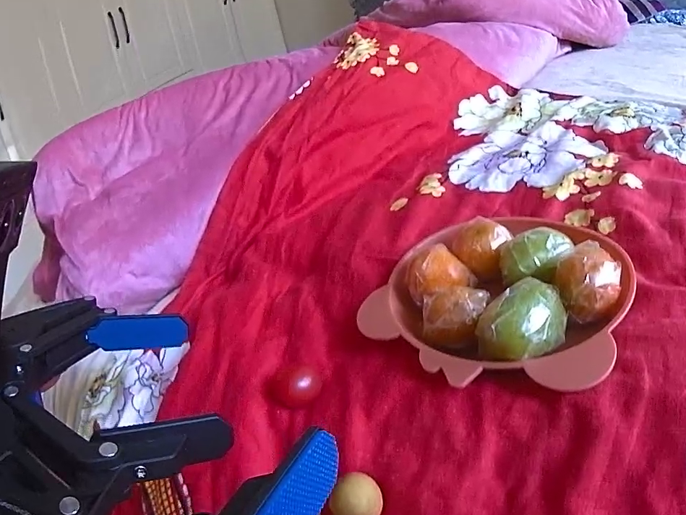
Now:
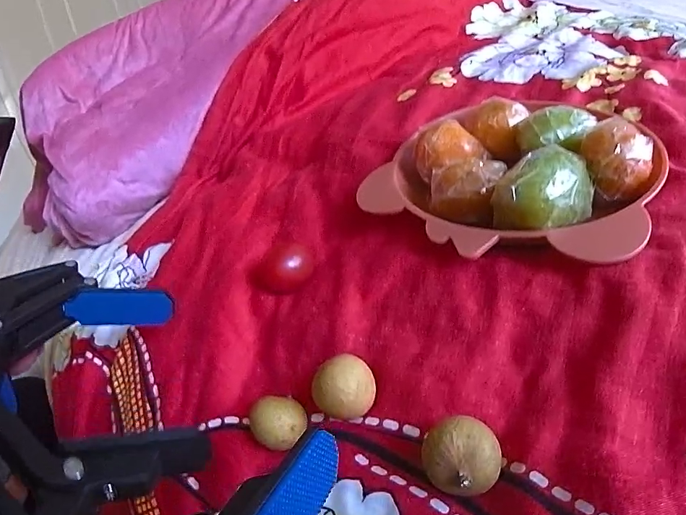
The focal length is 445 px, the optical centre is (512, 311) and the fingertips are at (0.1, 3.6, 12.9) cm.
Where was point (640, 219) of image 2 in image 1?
[606, 348]
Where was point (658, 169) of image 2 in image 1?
[625, 292]
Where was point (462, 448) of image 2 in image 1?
out of view
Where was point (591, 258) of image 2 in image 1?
[562, 387]
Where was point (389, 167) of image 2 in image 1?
[385, 291]
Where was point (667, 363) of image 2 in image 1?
[625, 478]
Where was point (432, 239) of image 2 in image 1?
[425, 368]
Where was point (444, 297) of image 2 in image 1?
[437, 421]
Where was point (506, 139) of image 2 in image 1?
[489, 261]
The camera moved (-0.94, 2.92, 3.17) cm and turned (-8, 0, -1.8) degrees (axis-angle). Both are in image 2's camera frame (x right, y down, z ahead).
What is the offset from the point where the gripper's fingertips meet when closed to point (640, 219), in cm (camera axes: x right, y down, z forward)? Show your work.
In image 1: (606, 348)
Lens distortion: small
With the camera's turn undone = (606, 348) rotated by (8, 0, 1.8) degrees = (606, 289)
Disparity in y = 289 − 219 = 70 px
Pixels from centre = 289 − 311 = -22 px
Depth = (focal length × move down − pixels from centre × move ahead) ÷ disparity = (445 × 2.92 − (-22) × 3.17) ÷ 70 = (1299.4 − (-69.74)) ÷ 70 = 1369.14 ÷ 70 = 19.6 cm
Right of the camera ≈ 5.9 cm
Down from the camera ≈ -4.2 cm
From the fingertips = (right, down, depth) − fingertips = (5.9, -4.2, 19.6) − (0.1, 3.6, 12.9) = (5.8, -7.8, 6.7) cm
Is that point where the fingertips would close? no
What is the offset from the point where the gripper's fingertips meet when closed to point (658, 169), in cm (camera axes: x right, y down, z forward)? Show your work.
In image 1: (625, 292)
Lens distortion: too large to triangulate
Estimated depth ≈ 21.2 cm
Right of the camera ≈ 7.5 cm
Down from the camera ≈ -7.3 cm
From the fingertips = (right, down, depth) − fingertips = (7.5, -7.3, 21.2) − (0.1, 3.6, 12.9) = (7.4, -10.9, 8.3) cm
Is that point where the fingertips would close? no
